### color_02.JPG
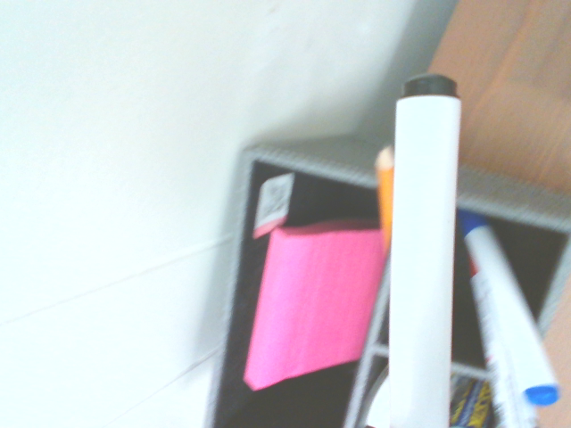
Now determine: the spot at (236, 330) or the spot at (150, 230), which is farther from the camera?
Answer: That's the spot at (236, 330).
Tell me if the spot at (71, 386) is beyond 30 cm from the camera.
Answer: no
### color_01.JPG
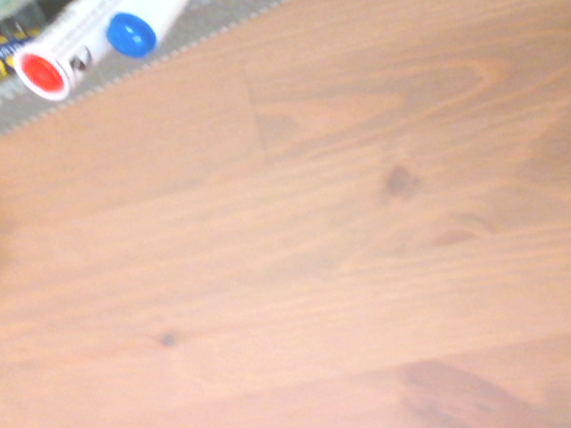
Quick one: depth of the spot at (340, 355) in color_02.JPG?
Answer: Roughly 34.6 cm from the viewpoint.
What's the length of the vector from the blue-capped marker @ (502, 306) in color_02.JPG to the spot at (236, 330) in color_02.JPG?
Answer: Looks like 13.2 cm.
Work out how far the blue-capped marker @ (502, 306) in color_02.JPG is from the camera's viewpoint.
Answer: Around 25.4 cm.
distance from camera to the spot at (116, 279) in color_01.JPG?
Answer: Its depth is about 41.2 cm.
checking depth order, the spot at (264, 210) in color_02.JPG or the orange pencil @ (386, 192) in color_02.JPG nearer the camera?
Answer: Should be the orange pencil @ (386, 192) in color_02.JPG.
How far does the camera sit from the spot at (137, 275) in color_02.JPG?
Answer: That's 23.6 cm.
